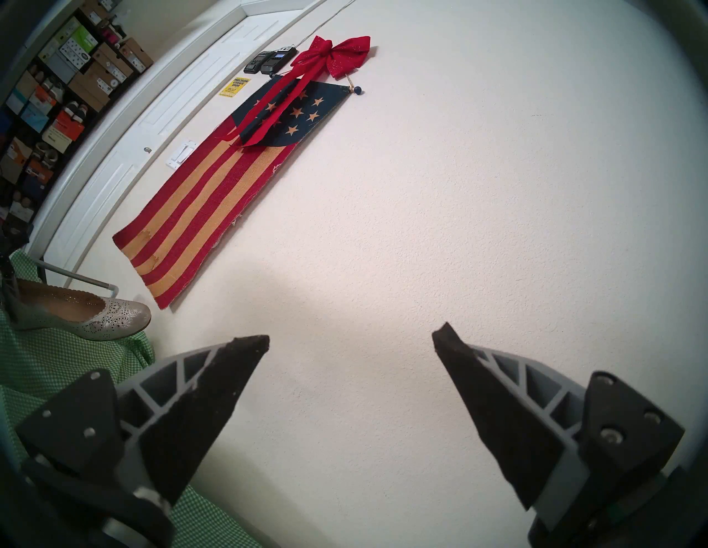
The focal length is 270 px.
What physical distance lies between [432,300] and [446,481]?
0.259 m

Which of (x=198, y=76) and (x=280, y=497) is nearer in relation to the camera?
(x=280, y=497)

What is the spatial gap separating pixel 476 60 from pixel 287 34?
776 millimetres

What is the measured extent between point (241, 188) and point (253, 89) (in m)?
0.452

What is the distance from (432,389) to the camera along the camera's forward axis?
0.375m

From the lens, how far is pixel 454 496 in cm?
31.2

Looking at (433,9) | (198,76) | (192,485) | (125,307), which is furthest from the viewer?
(198,76)

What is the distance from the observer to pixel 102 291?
677mm

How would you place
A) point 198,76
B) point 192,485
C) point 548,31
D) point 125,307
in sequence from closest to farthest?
1. point 125,307
2. point 192,485
3. point 548,31
4. point 198,76

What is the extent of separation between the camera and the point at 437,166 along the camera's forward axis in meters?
0.516

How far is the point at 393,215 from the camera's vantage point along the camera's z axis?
0.502m

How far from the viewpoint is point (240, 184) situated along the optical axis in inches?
25.46

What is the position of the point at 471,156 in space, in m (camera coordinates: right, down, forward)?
(0.238, -0.219, 0.503)

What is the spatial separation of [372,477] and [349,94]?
824mm

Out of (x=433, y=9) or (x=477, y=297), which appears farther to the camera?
(x=433, y=9)

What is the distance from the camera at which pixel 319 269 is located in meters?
0.503

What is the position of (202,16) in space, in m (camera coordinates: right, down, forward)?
(-1.083, -1.843, 1.548)

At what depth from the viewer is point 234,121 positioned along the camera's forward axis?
2.512ft

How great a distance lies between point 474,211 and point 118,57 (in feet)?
7.052

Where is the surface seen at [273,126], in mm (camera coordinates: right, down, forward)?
(-206, -379, 693)

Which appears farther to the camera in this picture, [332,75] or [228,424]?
[332,75]

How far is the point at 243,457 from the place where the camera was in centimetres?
40.9

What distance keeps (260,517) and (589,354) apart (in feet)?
1.841
